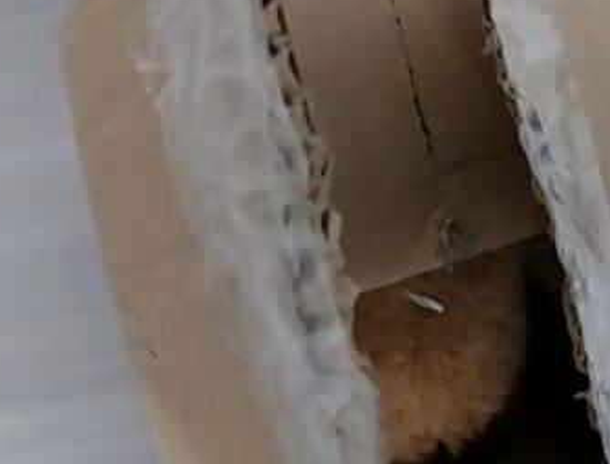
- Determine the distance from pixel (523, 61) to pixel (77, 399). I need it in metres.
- 0.242 meters
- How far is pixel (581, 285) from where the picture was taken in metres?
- 0.134 meters
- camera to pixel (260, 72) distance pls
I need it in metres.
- 0.101 meters
